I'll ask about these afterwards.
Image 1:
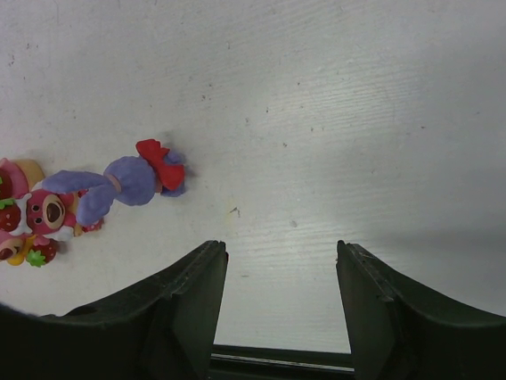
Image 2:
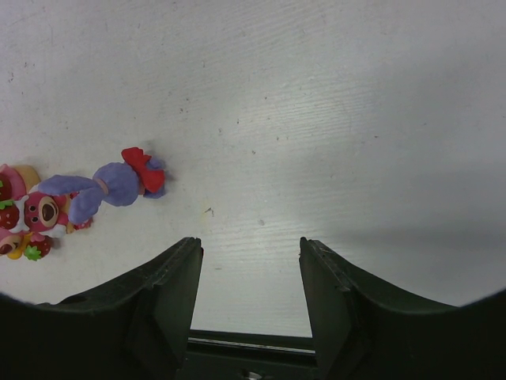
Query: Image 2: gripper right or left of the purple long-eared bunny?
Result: Right
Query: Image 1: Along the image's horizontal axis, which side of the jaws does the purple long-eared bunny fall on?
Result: Left
